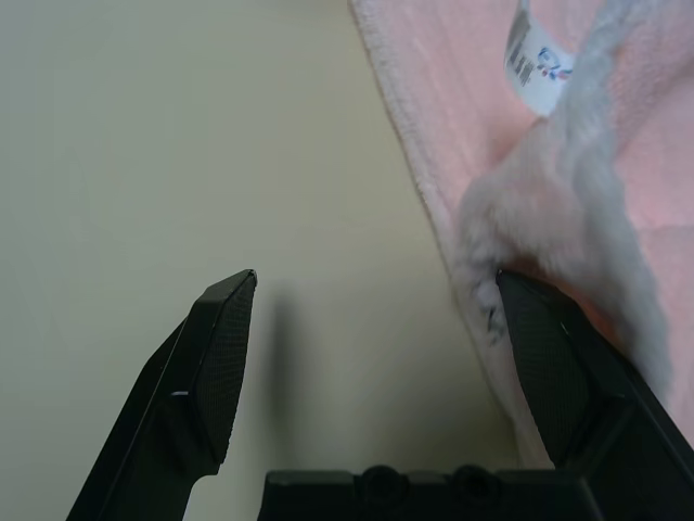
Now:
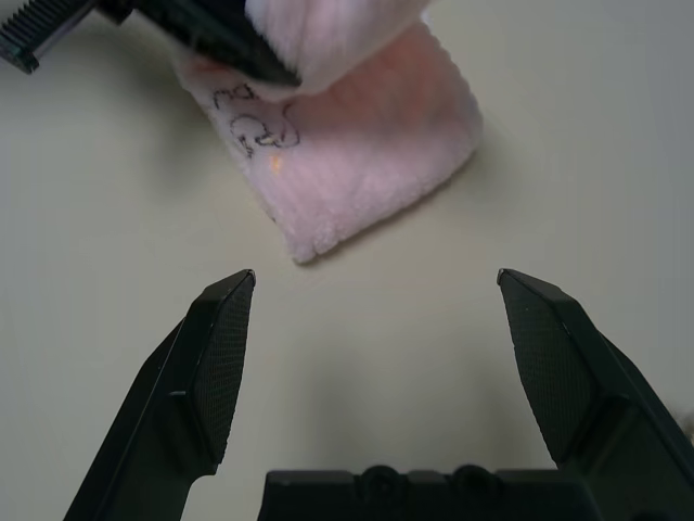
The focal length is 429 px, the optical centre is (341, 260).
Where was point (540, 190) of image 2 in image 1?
out of view
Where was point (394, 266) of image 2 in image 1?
hidden
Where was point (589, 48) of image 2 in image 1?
out of view
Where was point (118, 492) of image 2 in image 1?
on the gripper
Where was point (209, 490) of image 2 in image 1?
out of view
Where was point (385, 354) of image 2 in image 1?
out of view
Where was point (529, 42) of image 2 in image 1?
out of view
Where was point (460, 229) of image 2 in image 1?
out of view
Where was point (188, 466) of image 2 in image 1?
on the gripper
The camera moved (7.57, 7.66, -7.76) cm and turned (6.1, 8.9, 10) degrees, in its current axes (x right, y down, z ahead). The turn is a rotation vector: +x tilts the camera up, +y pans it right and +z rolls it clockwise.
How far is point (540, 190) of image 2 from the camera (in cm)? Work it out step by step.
Same point in image 1: out of view, so can't triangulate
Depth by eye ≈ 25.5 cm
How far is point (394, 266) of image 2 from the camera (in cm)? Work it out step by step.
Same point in image 1: hidden, so can't triangulate
Depth by eye ≈ 23.2 cm
